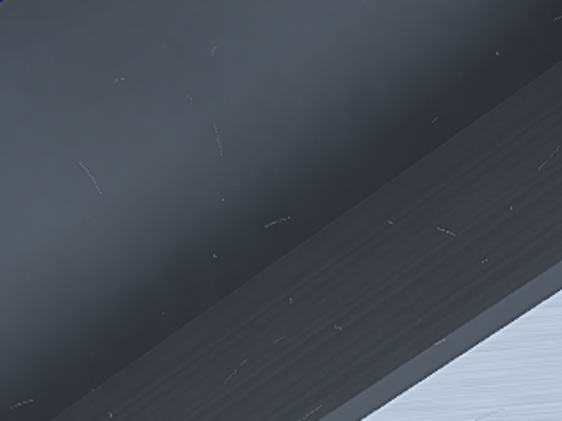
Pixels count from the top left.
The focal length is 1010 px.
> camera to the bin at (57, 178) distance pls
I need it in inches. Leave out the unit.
8.5
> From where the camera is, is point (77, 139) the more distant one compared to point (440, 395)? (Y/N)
N
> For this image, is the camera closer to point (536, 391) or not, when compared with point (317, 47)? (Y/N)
N
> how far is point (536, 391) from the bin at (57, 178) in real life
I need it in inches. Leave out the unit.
5.2
